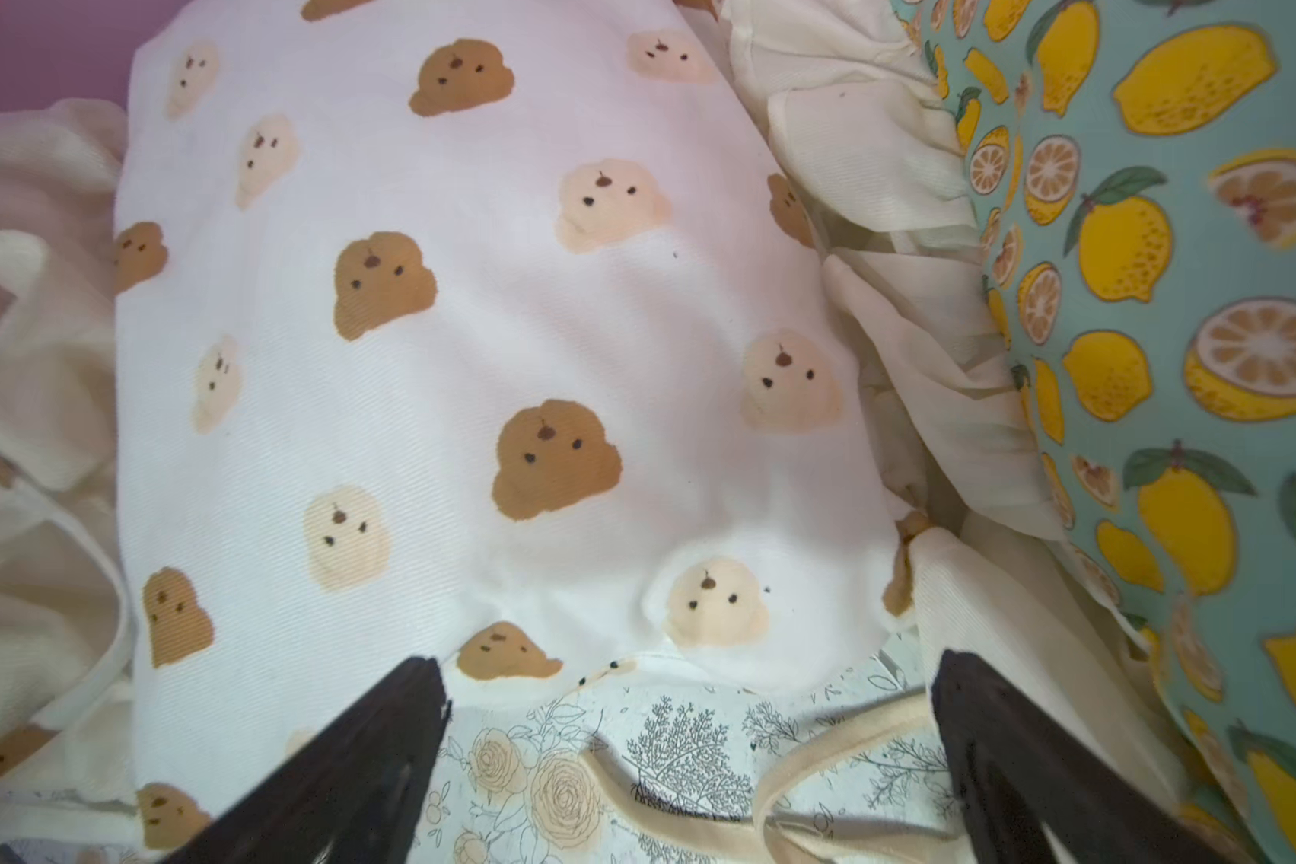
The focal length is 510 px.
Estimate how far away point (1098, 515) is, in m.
0.131
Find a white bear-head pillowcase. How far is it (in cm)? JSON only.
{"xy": [481, 307], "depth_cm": 17.1}
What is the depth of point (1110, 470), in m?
0.122
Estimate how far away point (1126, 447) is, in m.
0.118
